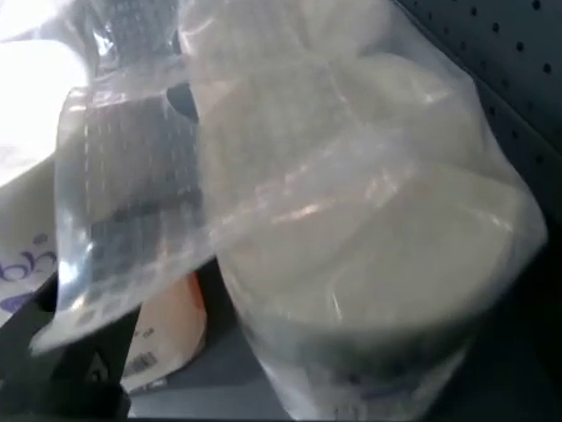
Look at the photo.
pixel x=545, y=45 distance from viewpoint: 23.6 cm
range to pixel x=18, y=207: 11.4 cm
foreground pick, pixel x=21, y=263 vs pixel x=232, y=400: pixel x=21, y=263
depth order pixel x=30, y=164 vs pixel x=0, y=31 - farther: pixel x=0, y=31
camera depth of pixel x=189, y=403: 20.5 cm
